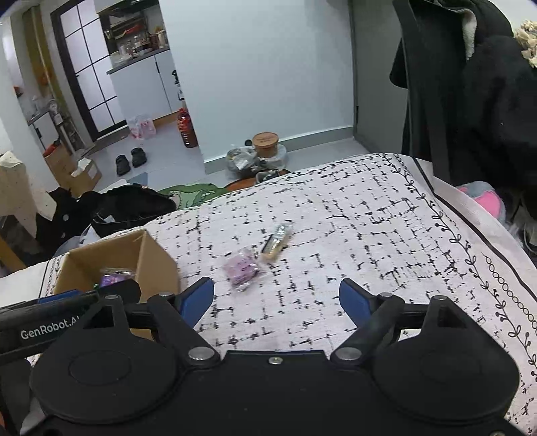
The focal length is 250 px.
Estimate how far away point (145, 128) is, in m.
2.00
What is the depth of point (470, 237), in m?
0.27
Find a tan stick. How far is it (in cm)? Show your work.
Position in the image: (277, 242)
Endpoints: (263, 262), (289, 223)
Apparent span = √((289 − 263)² + (262 − 223)²) = 47 px
Actual span ≈ 6.3 cm
Distance = focal length × actual span / apparent span = 250 × 6.3 / 47 = 33.5 cm
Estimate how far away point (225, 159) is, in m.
1.37
